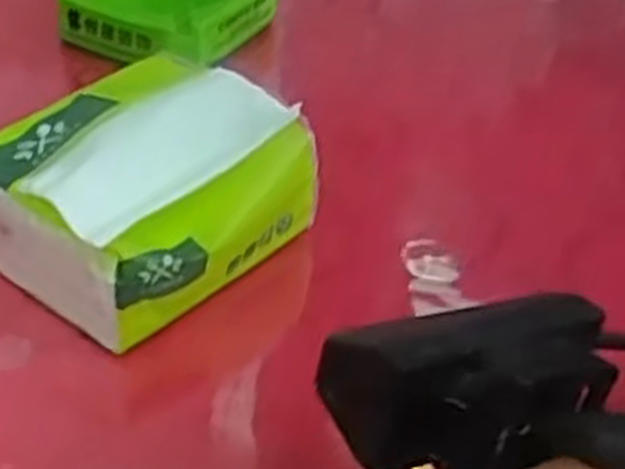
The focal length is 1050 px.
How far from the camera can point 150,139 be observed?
0.376m

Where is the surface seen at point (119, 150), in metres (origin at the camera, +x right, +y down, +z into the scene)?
(-0.068, -0.029, 0.366)

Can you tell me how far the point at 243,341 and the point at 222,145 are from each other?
0.240ft

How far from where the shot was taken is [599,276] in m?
0.452

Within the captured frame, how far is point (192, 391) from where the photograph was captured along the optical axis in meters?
0.387

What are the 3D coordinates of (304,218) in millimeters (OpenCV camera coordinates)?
(-5, -6, 410)

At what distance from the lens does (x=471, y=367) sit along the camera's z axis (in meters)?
0.251

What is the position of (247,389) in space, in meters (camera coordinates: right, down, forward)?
(-0.025, 0.059, 0.396)

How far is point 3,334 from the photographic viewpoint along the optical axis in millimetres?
368

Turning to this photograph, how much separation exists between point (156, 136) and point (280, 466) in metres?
0.135

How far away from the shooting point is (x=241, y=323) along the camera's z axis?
1.293 feet

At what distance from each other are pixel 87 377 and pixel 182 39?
0.634 ft

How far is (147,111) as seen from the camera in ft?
1.269

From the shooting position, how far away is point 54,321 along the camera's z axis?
0.371 metres

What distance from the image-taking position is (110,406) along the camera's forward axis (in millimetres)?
377
